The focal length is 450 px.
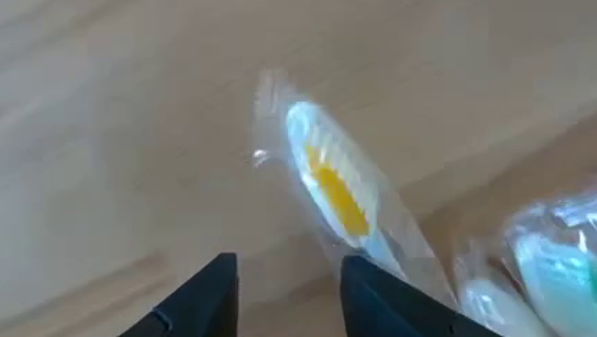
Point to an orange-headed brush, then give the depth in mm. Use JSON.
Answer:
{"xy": [334, 190], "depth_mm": 108}

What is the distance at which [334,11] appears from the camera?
10.0 centimetres

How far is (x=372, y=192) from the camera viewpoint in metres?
0.110

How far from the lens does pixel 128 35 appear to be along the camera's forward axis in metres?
0.093

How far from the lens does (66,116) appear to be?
0.309ft

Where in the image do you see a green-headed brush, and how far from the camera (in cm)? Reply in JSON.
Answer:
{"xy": [571, 273], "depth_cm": 12.1}

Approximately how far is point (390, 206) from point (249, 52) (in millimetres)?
49

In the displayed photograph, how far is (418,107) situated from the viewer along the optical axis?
0.108 m

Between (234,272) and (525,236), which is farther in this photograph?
(525,236)

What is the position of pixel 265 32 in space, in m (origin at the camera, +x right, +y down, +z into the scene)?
(-0.007, -0.029, 0.098)

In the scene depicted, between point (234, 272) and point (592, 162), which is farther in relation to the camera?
point (592, 162)

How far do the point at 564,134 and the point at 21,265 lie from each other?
135 mm

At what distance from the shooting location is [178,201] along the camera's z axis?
0.103m

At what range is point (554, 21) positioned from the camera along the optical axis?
10.9 cm

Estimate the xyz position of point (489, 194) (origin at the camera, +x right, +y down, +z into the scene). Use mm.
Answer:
(47, 7, 117)

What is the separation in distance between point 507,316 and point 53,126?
120 mm

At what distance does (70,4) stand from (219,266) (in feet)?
0.204

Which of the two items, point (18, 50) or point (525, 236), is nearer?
point (18, 50)

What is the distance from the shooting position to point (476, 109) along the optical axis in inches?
4.37
